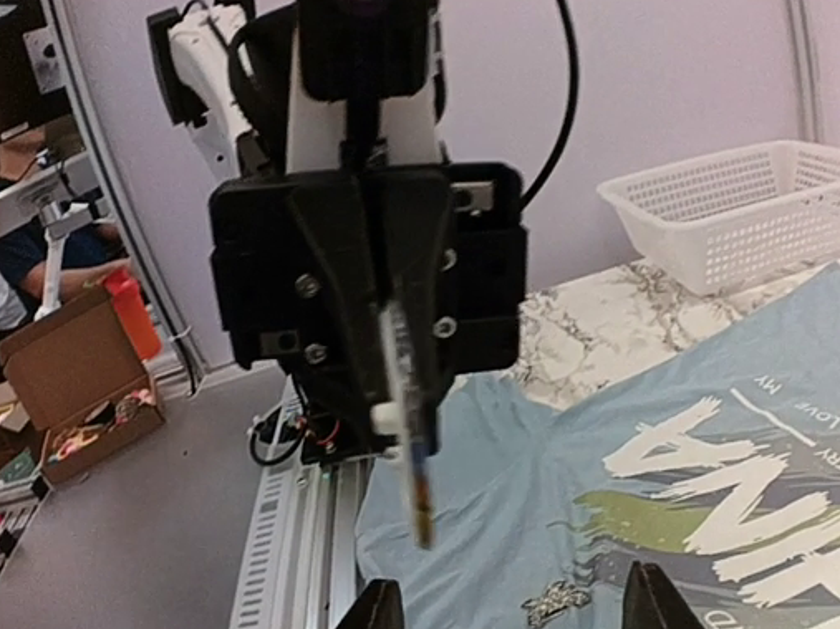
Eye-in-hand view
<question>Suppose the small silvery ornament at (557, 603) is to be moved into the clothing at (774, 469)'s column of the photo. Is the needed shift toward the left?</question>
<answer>no</answer>
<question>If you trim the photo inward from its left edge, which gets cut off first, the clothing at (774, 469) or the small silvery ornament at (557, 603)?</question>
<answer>the small silvery ornament</answer>
